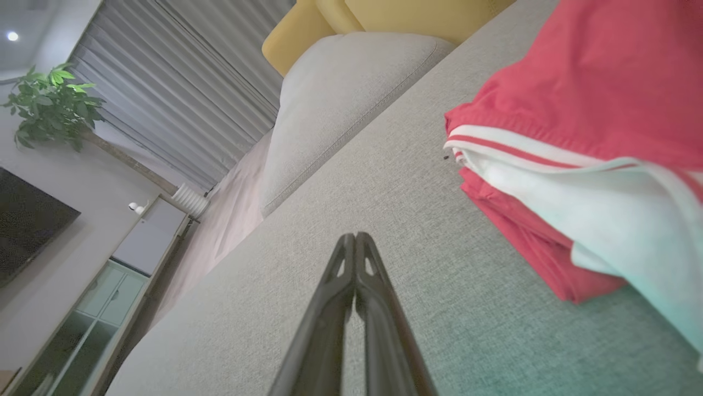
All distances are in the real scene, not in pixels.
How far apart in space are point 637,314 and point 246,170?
3046 millimetres

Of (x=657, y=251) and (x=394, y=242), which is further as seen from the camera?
(x=394, y=242)

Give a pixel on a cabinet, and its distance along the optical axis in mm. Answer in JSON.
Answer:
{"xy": [110, 307], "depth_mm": 1779}

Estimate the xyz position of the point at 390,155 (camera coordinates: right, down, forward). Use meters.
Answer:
(0.038, -0.064, 0.268)

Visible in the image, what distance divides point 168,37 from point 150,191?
167.0cm

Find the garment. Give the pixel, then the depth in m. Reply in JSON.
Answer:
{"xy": [577, 110], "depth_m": 0.108}

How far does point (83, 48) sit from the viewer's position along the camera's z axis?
8.894 ft

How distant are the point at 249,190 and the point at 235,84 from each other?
1665 millimetres

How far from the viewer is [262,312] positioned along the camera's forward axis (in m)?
0.250

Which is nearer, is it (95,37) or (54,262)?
(54,262)

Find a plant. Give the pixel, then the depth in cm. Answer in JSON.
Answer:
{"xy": [51, 105], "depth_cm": 221.8}

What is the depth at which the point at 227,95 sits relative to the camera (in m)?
3.184

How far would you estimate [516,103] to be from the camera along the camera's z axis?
129mm

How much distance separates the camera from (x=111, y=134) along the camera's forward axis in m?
3.048

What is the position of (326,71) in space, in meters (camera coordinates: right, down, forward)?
(-0.088, -0.508, 0.922)

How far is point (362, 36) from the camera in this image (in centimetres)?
92.5

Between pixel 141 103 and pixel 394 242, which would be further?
pixel 141 103

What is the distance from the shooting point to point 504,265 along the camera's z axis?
137mm

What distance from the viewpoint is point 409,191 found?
21.5 cm

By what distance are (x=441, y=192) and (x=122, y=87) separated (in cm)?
414.0
